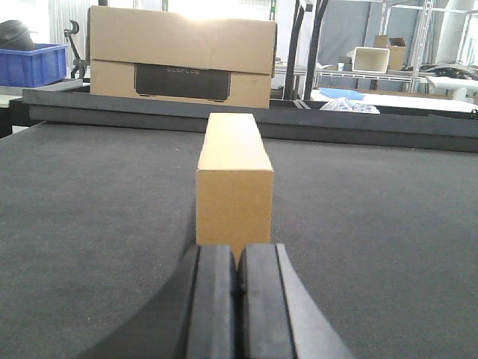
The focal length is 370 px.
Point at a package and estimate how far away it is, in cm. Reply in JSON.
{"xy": [232, 180], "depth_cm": 25.9}
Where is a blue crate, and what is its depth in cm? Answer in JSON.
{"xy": [29, 63], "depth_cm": 158.0}
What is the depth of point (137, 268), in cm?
39.7
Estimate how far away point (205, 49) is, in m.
0.960
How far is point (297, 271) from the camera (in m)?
0.419
